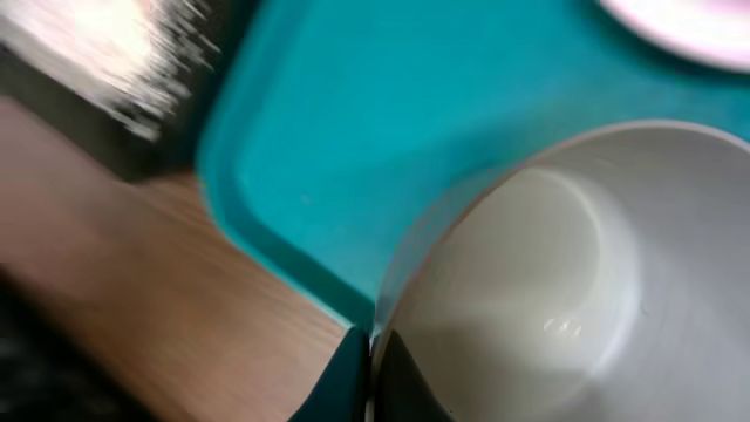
Query: How far must I translate sideways so my jaws align with the teal tray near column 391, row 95 (millimetres)? Positive means left.
Result: -10
Query: Tell me the up/down offset of the teal tray relative to the end effector's line of sight in the wrist image. Give it in millimetres. Positive means up.
Result: 43
Query: What is the distance between the camera and the teal tray (millimetres)?
Result: 195
